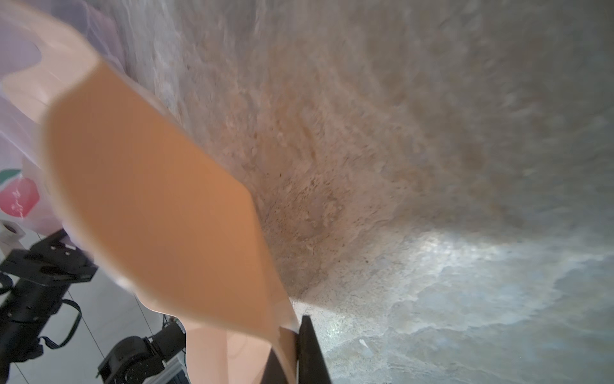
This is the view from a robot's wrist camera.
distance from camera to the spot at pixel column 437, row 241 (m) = 0.111
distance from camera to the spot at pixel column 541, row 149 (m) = 0.078
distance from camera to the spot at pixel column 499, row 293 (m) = 0.100
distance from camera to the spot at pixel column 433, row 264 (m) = 0.115
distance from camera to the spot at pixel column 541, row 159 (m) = 0.079
